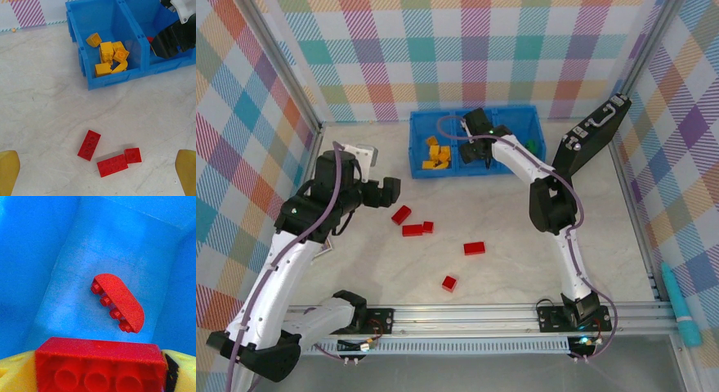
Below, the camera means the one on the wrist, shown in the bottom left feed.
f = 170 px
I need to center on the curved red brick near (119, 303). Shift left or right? Right
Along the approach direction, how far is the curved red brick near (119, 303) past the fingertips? About 60 mm
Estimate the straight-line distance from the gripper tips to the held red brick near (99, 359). About 19 mm
